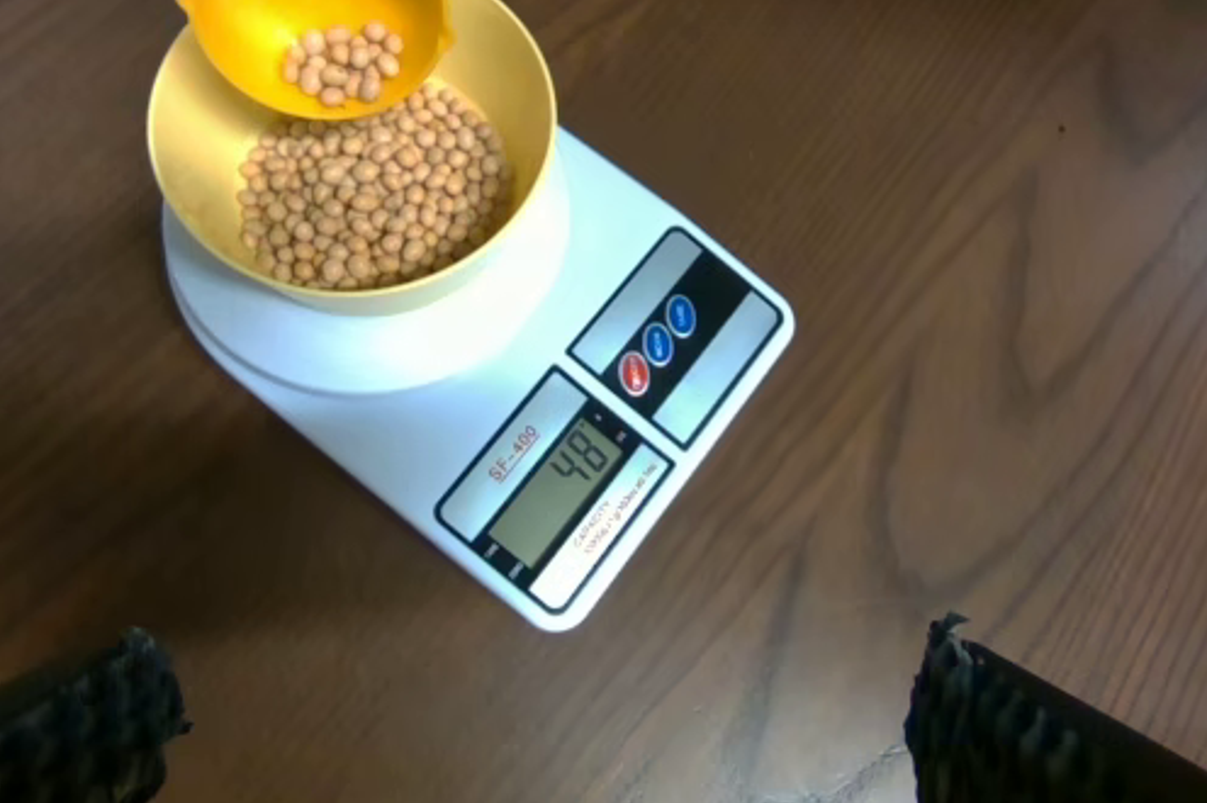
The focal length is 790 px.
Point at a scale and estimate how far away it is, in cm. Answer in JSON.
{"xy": [526, 405], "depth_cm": 27.5}
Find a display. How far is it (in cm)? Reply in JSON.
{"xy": [580, 463], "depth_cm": 27.4}
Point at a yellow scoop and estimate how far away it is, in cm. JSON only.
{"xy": [249, 3], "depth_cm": 24.3}
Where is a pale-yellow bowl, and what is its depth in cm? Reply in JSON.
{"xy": [208, 122], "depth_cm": 25.0}
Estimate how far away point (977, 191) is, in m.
0.337
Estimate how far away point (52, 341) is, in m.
0.295
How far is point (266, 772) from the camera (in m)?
0.257
